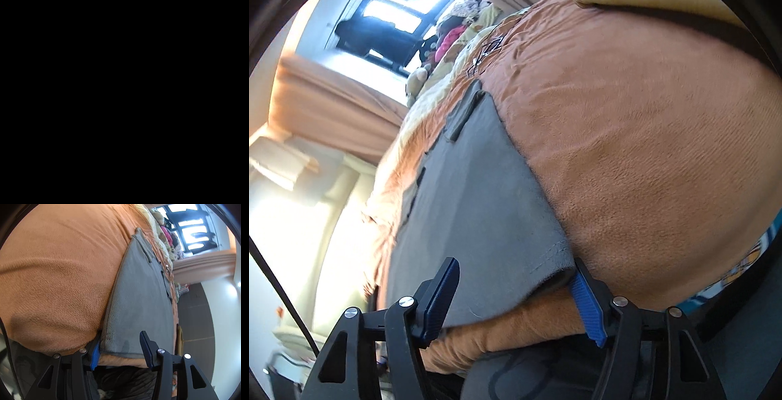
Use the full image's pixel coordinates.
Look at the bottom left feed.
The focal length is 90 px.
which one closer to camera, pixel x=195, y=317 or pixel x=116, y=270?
pixel x=116, y=270
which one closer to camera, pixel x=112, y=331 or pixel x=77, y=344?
pixel x=77, y=344
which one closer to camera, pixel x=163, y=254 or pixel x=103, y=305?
pixel x=103, y=305
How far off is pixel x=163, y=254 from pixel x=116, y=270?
1105 millimeters
